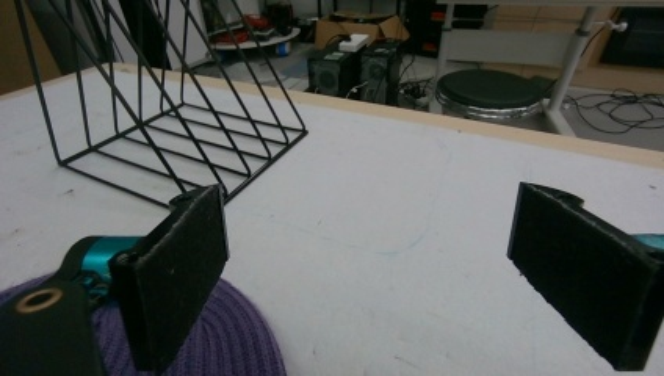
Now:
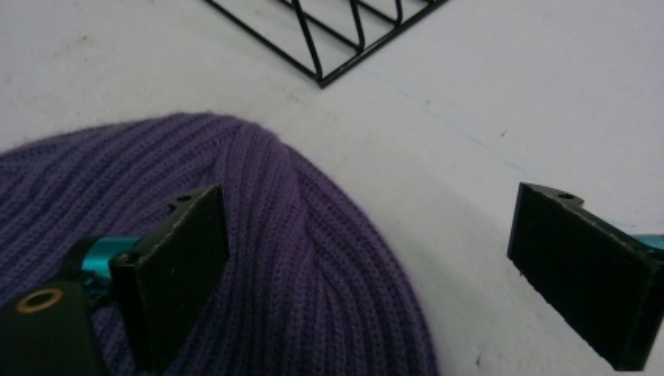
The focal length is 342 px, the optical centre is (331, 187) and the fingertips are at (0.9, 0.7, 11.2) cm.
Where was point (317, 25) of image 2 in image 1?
[189, 185]
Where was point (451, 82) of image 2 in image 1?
[286, 202]
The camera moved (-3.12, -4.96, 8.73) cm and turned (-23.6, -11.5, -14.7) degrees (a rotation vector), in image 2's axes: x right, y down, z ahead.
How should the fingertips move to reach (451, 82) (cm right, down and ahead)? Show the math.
Match in image 1: (286, 202)
Lens distortion: small
With the camera's turn undone = (286, 202) rotated by (23.6, 11.5, 14.7) degrees = (371, 53)
Disparity in x = 371 - 451 = -80 px
Pixels from centre = 371 - 331 = 40 px
Depth = (focal length * move right - pixels from centre * move ahead) / disparity = (342 * (-3.12) - 40 * 8.73) / (-80) = (-1067.04 - 349.2) / (-80) = -1416.24 / (-80) = 17.7 cm
Right of the camera = (x - centre x) * depth / focal length = (451 - 331) * 17.7 / 342 = 6.2 cm
Down from the camera = (y - centre y) * depth / focal length = (82 - 187) * 17.7 / 342 = -5.4 cm
From the fingertips = (right, down, depth) - fingertips = (6.2, -5.4, 17.7) - (0.9, 0.7, 11.2) = (5.3, -6.1, 6.5) cm
If I closed now, would that point be between the fingertips? no
